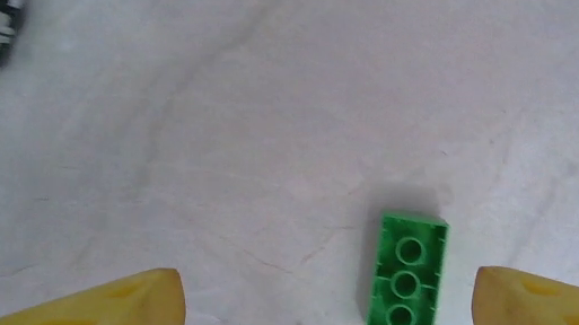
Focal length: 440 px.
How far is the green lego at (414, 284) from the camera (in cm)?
20.3
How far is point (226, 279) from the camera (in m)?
0.241
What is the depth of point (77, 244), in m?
0.255
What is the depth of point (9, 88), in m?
0.266
